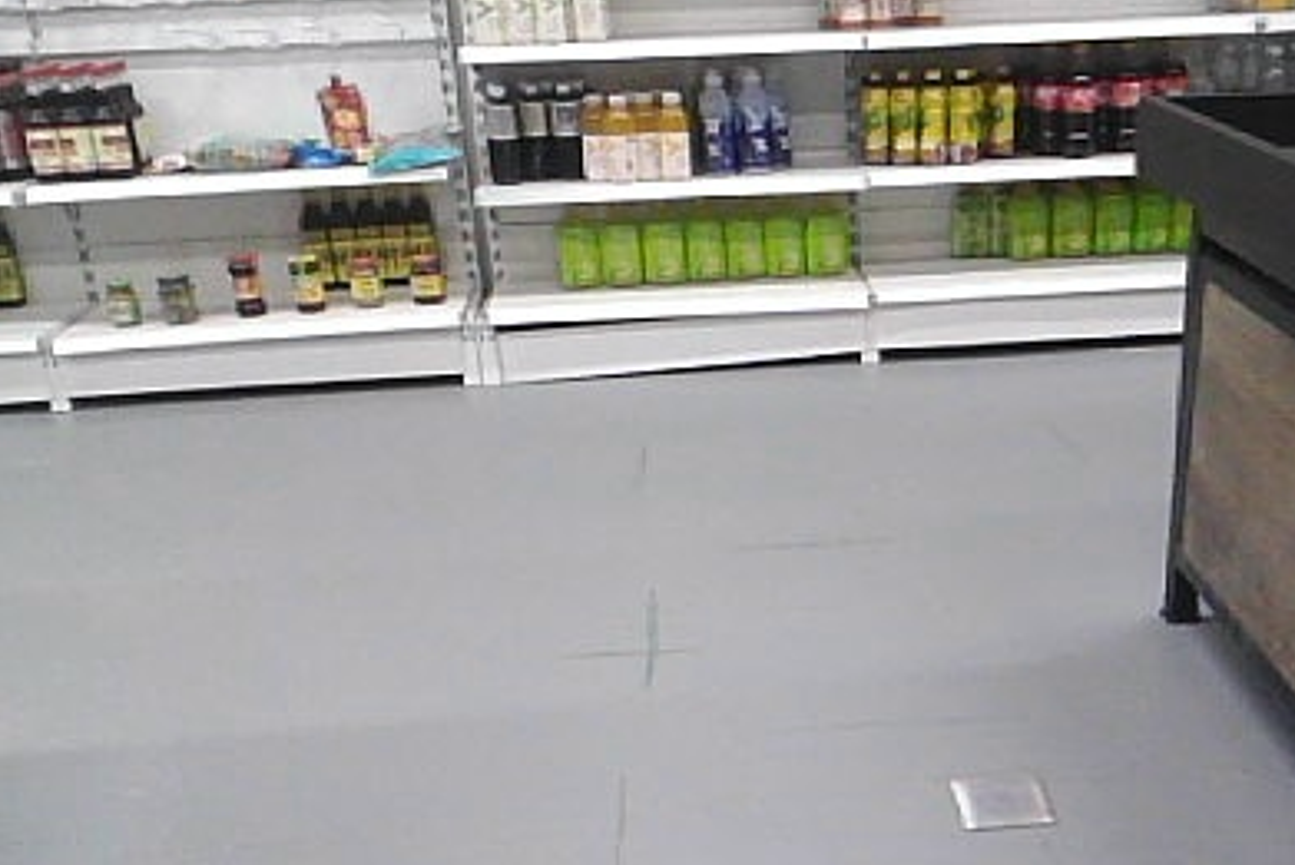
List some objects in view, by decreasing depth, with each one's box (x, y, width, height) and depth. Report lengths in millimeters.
- white metal shelf: [487, 275, 381, 53]; 3975 mm
- white metal shelf: [474, 162, 394, 47]; 3892 mm
- small glass jar: [159, 275, 43, 50]; 3817 mm
- white metal shelf: [50, 302, 414, 56]; 3804 mm

